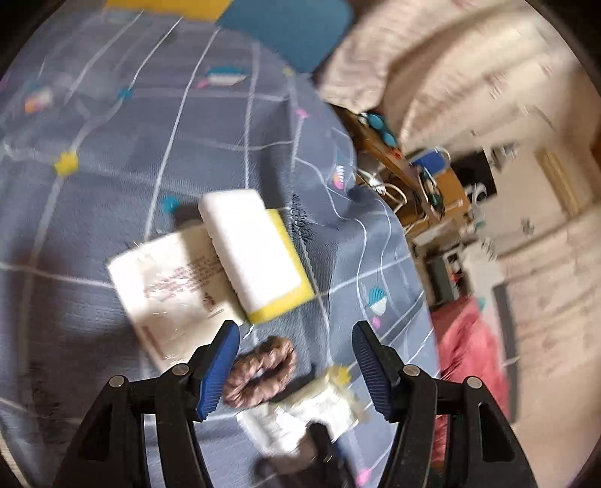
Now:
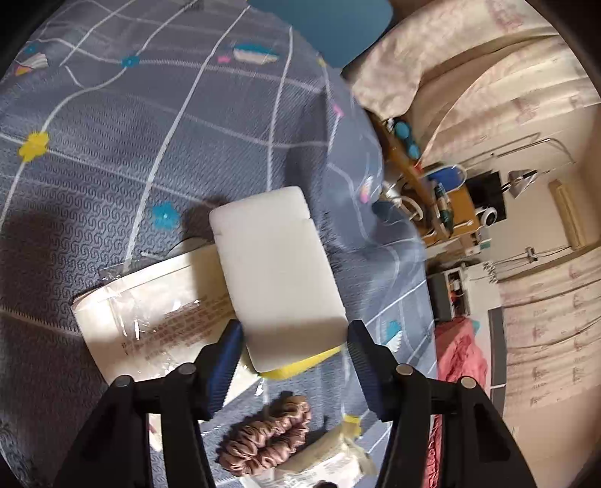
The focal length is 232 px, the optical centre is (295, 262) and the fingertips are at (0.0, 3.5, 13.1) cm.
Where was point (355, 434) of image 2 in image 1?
[344, 382]
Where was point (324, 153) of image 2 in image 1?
[290, 149]
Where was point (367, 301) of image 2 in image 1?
[339, 263]
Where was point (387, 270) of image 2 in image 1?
[357, 237]
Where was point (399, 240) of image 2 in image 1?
[368, 213]
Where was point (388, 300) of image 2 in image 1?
[365, 267]
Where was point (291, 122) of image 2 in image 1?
[261, 128]
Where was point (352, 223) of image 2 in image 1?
[324, 204]
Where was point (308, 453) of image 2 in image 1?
[298, 393]
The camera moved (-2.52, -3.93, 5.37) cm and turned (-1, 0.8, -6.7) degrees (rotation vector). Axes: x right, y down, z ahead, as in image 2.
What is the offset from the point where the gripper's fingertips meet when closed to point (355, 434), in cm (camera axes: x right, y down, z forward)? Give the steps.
Match in image 1: (344, 382)
Lens distortion: too large to triangulate
Estimated depth: about 17.5 cm
Right of the camera: about 5.9 cm
Down from the camera: about 16.9 cm
From the fingertips = (right, down, depth) - fingertips = (5.9, 16.9, 17.5) - (0.0, 3.5, 13.1) = (5.9, 13.4, 4.4) cm
Is that point where the fingertips would close? no
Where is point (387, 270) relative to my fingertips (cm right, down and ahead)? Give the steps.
Match in image 1: (357, 237)
Lens distortion: too large to triangulate
Estimated depth: about 26.8 cm
Right of the camera: about 11.4 cm
Down from the camera: about 1.0 cm
From the fingertips = (right, down, depth) - fingertips = (11.4, 1.0, 26.8) - (0.0, 3.5, 13.1) = (11.4, -2.5, 13.7) cm
Is that point where the fingertips would close? no
